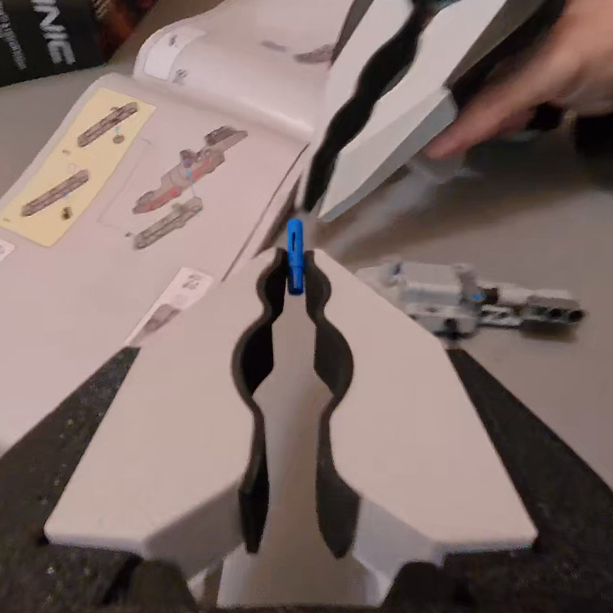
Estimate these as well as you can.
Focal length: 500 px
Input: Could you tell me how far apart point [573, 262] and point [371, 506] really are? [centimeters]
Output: 21.8 cm
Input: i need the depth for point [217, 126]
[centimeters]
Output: 25.5 cm
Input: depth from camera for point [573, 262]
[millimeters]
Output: 244 mm
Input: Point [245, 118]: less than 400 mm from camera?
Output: yes
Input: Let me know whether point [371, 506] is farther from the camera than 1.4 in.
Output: yes
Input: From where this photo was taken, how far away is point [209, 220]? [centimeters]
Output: 23.2 cm
